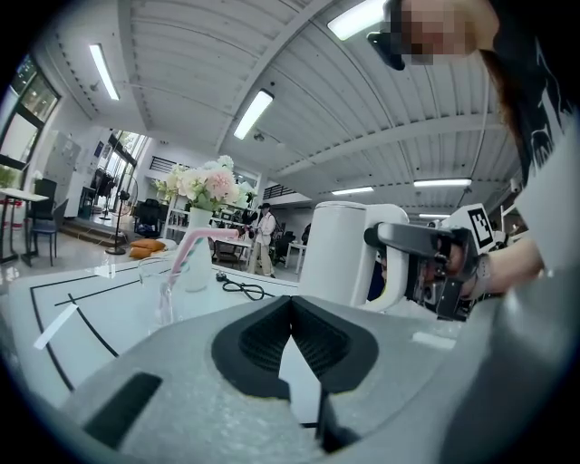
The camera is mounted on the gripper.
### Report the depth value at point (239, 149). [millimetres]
3076 millimetres

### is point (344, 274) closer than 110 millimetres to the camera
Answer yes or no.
no

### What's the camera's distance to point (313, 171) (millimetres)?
3601 millimetres

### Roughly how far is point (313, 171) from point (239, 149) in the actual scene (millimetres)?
2046 millimetres

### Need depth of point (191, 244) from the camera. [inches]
5.8 inches

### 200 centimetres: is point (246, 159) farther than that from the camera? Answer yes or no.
yes

